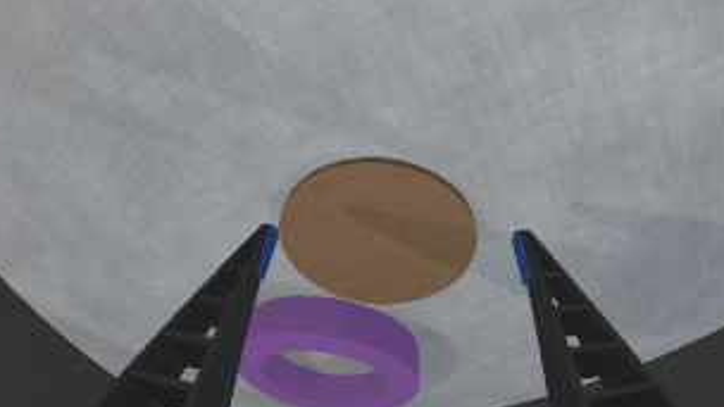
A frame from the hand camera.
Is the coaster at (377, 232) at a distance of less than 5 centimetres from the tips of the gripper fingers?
yep

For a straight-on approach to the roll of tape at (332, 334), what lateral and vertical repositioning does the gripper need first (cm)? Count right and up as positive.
-3.3, -7.7

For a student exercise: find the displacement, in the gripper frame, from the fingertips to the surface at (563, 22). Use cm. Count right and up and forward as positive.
+5.7, +6.7, +2.8

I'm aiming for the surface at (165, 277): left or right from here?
left

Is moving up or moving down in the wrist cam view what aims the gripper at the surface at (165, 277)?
down

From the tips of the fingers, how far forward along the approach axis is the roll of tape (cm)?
0.8

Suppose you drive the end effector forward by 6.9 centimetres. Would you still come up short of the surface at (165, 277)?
nope

